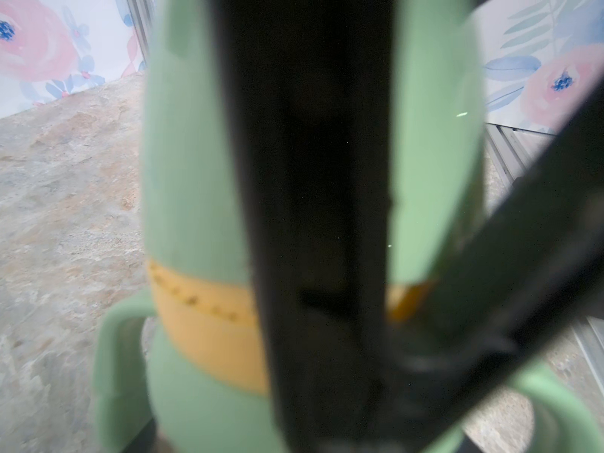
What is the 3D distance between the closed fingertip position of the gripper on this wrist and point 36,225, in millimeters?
286

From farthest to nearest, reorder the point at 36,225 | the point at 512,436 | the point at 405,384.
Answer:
the point at 36,225 > the point at 512,436 > the point at 405,384

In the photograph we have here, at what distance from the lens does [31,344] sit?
0.540 feet

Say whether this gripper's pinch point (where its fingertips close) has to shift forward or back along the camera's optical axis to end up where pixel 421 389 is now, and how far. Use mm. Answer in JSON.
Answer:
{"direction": "back", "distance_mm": 51}

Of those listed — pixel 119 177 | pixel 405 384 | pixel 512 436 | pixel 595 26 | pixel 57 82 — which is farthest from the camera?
pixel 57 82

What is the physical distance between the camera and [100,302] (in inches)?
7.37

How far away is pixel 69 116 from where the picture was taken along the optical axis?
38.0 centimetres

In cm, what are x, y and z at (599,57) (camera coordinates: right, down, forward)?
(45.4, -24.1, 38.9)

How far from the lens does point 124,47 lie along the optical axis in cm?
55.3

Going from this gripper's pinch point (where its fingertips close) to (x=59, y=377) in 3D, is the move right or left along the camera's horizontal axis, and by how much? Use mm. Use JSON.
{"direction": "left", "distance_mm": 148}

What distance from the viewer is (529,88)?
429mm

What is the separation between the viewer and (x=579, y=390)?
0.548 feet

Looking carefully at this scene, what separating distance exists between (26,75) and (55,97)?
4.3cm

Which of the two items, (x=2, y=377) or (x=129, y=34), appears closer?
(x=2, y=377)

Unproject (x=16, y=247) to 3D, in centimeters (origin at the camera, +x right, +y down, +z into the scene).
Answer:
(-24.3, 1.7, 21.5)

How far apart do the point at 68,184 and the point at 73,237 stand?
86mm

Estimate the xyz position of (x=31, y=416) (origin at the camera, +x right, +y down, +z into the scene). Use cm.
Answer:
(-15.1, 9.9, 14.0)

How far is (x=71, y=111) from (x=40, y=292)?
33.1 cm

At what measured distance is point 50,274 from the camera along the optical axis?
0.200 metres

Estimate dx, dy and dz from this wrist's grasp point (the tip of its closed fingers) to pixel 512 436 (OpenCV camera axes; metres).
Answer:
(0.124, 0.064, 0.052)

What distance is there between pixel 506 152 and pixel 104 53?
75.5 cm

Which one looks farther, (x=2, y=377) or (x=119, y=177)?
(x=119, y=177)

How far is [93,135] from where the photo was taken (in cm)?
34.7

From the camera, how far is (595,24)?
14.50 inches

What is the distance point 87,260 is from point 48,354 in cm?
7.3

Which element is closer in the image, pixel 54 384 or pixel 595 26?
pixel 54 384

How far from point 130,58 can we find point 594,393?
0.840 m
